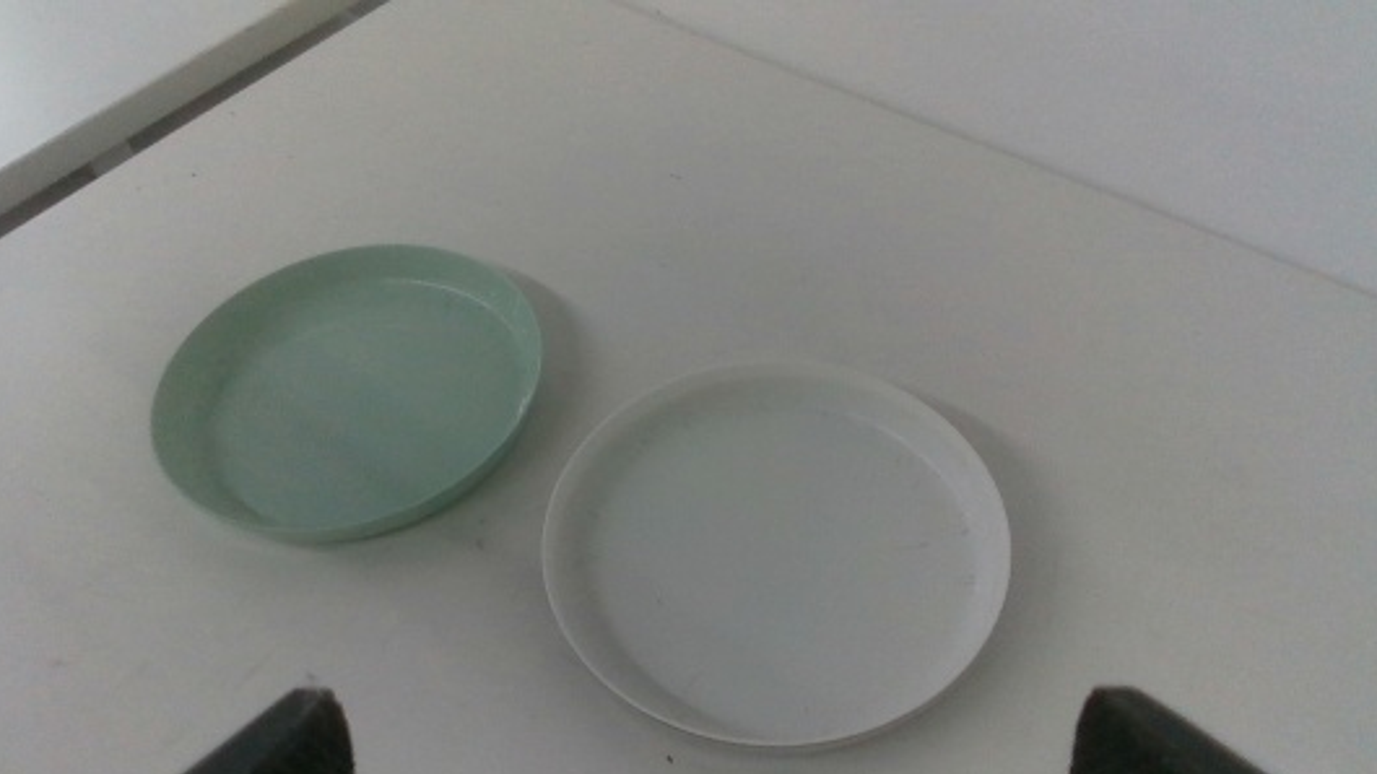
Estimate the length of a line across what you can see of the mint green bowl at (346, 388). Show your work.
Actual span: about 18.7 cm
Edges: (159, 458), (536, 333)
Span in the image = sqrt((536 - 159)^2 + (458 - 333)^2) = 397 px
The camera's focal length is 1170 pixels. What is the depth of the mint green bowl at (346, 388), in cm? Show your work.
Distance from the camera = focal length * actual span / span in the image = 1170 * 18.7 / 397 = 55.1 cm
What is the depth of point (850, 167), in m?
0.68
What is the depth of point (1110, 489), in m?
0.51
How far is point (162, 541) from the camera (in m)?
0.53
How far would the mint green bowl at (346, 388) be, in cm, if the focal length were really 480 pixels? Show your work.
Distance from the camera = focal length * actual span / span in the image = 480 * 18.7 / 397 = 22.6 cm
